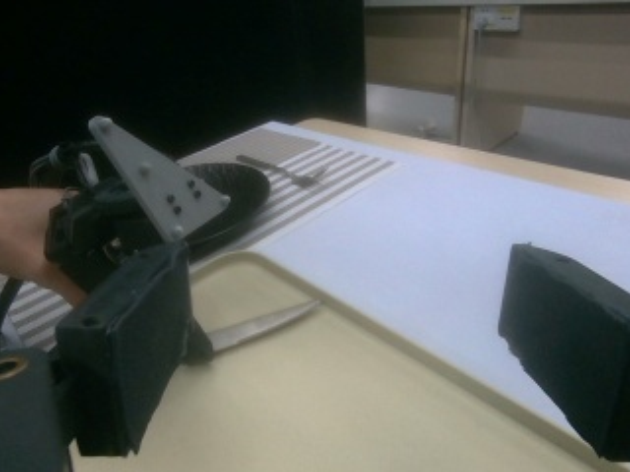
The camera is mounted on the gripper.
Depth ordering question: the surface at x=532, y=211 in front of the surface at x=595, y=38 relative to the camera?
Yes

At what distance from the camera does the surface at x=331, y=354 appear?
Roughly 30 centimeters

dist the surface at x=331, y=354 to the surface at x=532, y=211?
Roughly 27 centimeters

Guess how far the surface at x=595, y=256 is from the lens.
Roughly 37 centimeters

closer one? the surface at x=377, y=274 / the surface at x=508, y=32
The surface at x=377, y=274

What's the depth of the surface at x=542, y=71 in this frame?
Roughly 111 centimeters

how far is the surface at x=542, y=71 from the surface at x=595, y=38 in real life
Roughly 13 centimeters

